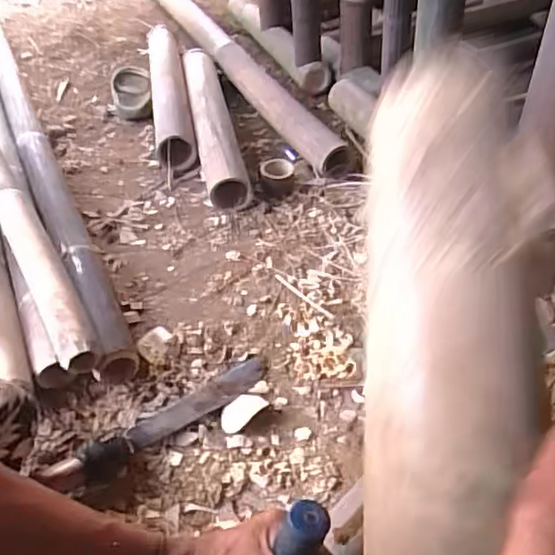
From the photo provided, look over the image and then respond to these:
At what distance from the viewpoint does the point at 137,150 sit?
124.5 cm

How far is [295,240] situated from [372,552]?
809 millimetres

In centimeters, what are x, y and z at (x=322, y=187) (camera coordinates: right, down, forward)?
(8.6, -17.3, 109.9)

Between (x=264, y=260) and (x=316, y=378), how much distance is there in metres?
0.246

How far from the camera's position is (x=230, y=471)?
674 mm

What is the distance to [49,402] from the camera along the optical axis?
751 millimetres

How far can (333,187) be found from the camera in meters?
1.084

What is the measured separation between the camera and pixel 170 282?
91.7cm

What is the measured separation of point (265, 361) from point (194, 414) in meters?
0.124

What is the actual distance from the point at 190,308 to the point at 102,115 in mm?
700

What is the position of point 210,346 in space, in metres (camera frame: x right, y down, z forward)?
(-0.095, 0.097, 0.813)

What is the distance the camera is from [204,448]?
702 millimetres

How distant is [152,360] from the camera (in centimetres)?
79.4

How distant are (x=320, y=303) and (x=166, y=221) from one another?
0.357 m

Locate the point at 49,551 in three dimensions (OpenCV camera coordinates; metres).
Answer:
(-0.137, 0.164, 0.344)

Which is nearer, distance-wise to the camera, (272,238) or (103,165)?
(272,238)

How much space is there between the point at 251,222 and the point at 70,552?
73.7cm

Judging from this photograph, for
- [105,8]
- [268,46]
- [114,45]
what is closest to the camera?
[268,46]

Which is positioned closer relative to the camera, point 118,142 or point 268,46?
point 118,142

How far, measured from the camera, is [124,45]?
5.400 ft

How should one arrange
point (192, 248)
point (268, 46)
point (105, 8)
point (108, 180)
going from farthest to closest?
point (105, 8), point (268, 46), point (108, 180), point (192, 248)

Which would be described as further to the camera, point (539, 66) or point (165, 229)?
point (165, 229)

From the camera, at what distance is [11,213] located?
2.951 ft
